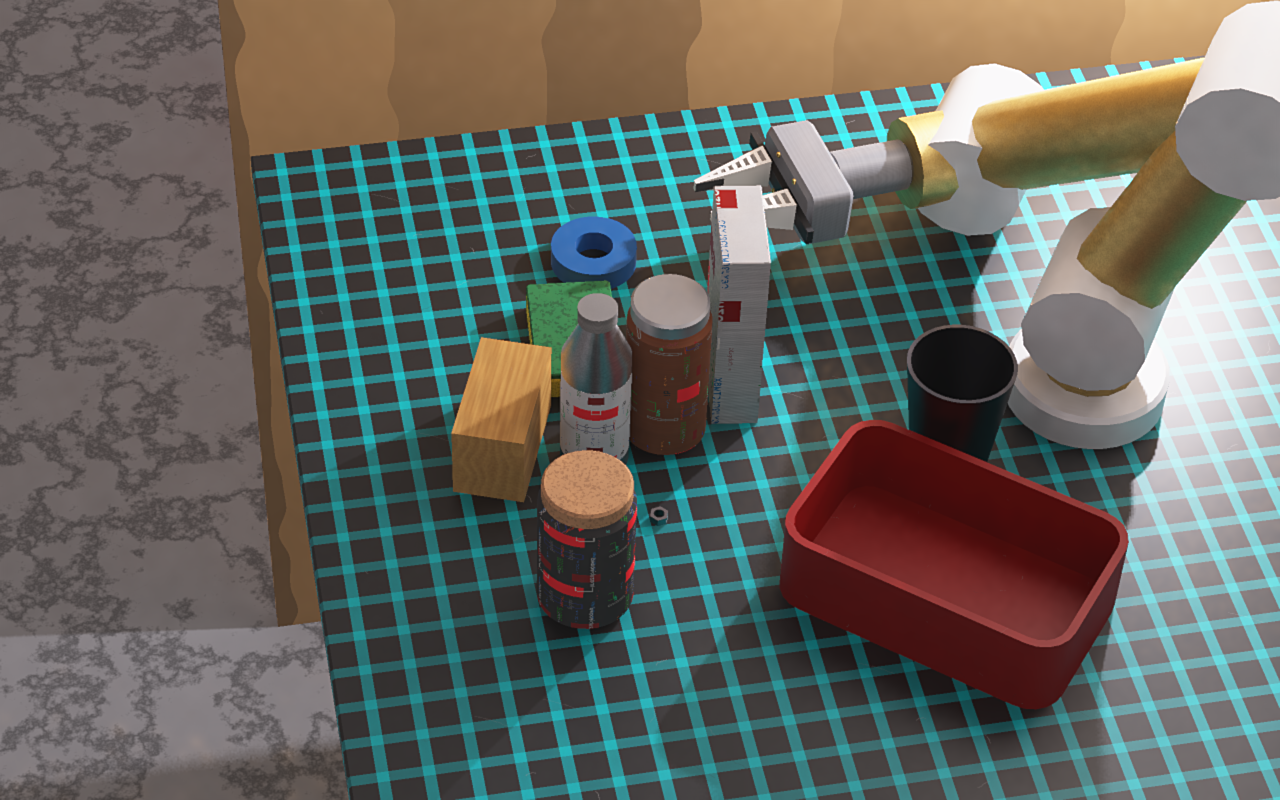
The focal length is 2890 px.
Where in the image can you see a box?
(737, 302)

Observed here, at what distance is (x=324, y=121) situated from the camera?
265.7cm

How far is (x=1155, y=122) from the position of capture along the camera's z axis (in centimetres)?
212.0

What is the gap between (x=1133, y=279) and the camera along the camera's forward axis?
2.170 metres

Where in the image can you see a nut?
(659, 512)

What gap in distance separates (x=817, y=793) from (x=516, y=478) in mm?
352

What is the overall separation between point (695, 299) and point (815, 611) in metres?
0.251

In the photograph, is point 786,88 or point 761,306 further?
point 786,88

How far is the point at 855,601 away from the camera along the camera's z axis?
83.29 inches

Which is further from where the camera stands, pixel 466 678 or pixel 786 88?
pixel 786 88

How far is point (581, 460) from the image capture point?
2.083m

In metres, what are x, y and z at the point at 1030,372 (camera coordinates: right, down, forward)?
(0.309, -0.022, 2.288)

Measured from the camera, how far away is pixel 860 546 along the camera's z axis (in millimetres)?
2197

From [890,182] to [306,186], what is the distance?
0.500 metres

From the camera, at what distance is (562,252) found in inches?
94.24

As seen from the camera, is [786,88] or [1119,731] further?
[786,88]

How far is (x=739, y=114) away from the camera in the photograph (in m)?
2.553

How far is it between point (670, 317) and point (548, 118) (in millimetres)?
588

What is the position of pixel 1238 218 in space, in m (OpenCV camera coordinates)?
(0.513, -0.155, 2.476)
